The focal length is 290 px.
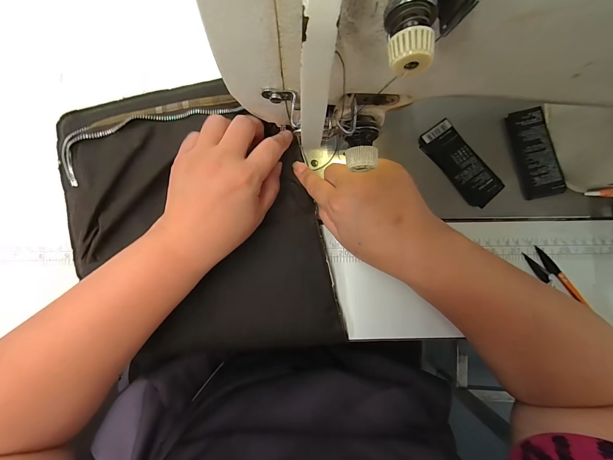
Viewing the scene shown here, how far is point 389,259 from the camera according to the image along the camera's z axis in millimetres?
234

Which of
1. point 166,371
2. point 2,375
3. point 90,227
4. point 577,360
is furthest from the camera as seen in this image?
point 166,371

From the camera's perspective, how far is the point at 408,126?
309 millimetres

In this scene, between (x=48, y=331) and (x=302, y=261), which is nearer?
(x=48, y=331)

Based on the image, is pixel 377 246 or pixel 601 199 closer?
pixel 377 246

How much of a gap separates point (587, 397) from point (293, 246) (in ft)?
0.878

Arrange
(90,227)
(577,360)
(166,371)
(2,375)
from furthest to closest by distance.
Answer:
(166,371) > (90,227) > (577,360) > (2,375)

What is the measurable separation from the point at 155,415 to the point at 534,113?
59.7 centimetres

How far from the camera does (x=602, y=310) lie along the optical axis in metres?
0.295

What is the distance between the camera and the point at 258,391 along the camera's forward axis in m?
0.334

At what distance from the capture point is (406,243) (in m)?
0.228

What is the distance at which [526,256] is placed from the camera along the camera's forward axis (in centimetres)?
29.7

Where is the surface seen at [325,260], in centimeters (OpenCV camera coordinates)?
(1.9, 3.0, 28.5)

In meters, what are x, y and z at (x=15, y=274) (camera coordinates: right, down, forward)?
(-0.438, 0.068, 0.434)

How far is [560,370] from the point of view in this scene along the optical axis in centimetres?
22.5

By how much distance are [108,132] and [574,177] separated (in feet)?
1.557

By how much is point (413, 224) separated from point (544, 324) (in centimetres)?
12.3

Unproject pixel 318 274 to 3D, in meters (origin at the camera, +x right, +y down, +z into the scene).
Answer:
(0.012, 0.044, 0.287)

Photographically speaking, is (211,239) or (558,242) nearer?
(211,239)

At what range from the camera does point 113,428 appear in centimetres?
42.8

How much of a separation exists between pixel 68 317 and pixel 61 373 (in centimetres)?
3.8

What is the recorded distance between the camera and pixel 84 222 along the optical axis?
0.935 ft

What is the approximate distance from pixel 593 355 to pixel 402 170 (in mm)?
200
